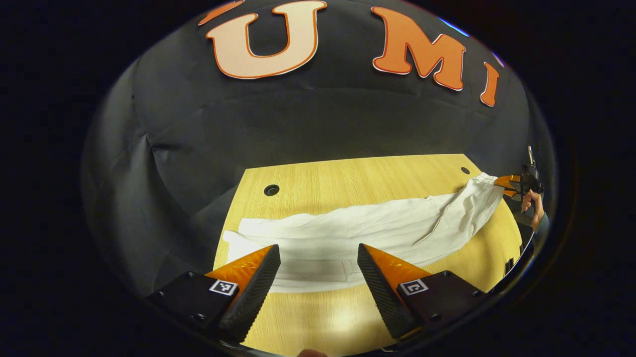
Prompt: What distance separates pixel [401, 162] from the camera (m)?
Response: The depth is 0.600m.

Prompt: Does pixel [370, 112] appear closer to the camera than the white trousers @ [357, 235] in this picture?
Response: no

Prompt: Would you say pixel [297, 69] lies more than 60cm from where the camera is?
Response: no

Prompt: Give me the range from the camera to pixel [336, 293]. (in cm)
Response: Roughly 25.5cm from the viewpoint.

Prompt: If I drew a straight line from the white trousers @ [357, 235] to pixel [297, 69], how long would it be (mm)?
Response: Just about 507mm.

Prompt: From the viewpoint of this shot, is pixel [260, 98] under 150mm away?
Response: no

